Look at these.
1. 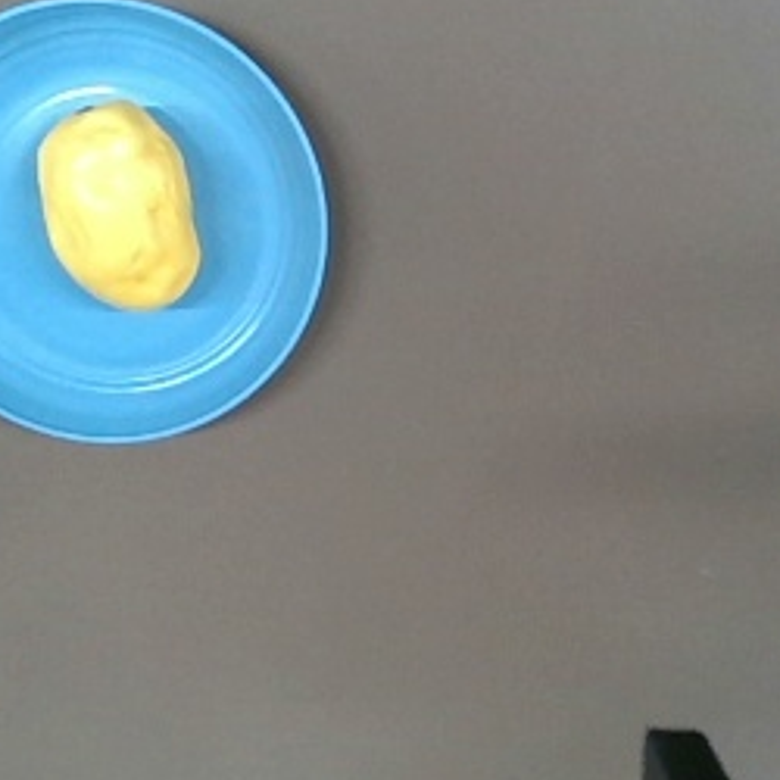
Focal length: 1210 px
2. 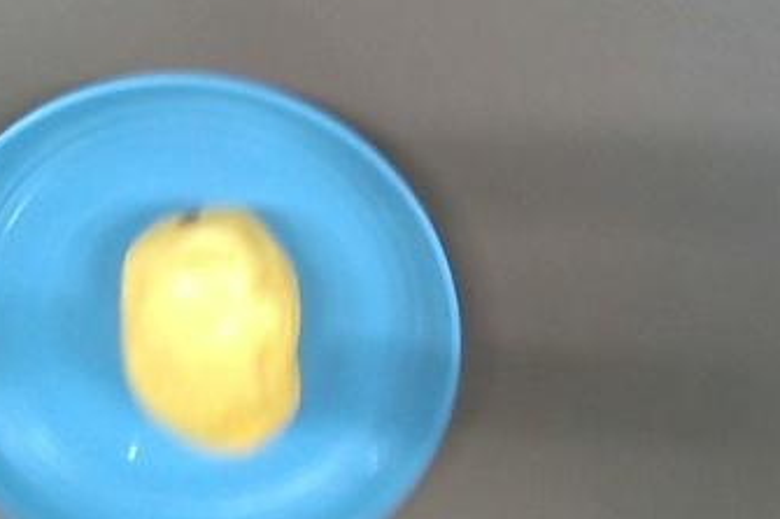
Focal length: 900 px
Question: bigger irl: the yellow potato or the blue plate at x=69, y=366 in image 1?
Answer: blue plate

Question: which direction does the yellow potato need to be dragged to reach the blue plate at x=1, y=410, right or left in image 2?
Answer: left

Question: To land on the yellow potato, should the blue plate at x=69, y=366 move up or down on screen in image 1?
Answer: up

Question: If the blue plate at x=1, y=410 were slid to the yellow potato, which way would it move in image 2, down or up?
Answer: up

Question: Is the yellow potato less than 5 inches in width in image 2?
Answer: Yes.

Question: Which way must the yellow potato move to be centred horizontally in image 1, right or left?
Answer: right

